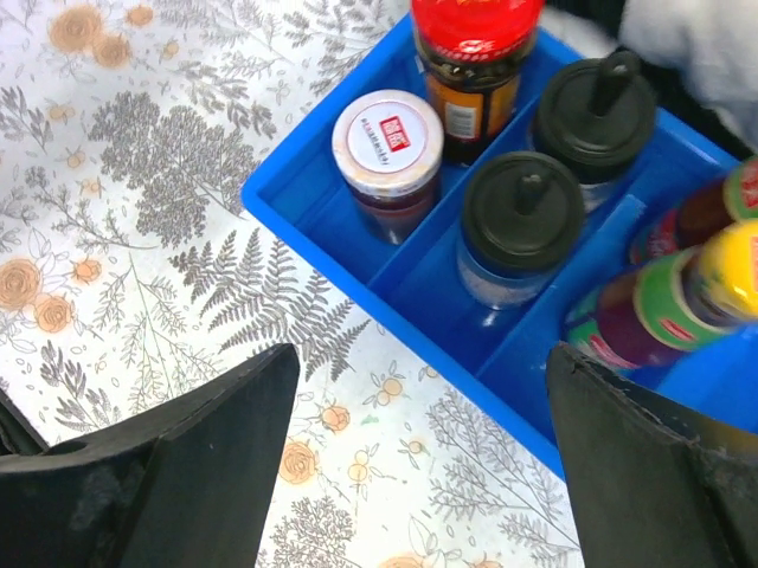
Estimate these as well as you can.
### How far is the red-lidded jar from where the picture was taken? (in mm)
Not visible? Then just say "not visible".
About 245 mm.

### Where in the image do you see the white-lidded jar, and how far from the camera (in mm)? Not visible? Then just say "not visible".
<387, 143>, 279 mm

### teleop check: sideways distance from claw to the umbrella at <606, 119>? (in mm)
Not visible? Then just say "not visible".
not visible

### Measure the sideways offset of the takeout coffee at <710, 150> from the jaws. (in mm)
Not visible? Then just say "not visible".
not visible

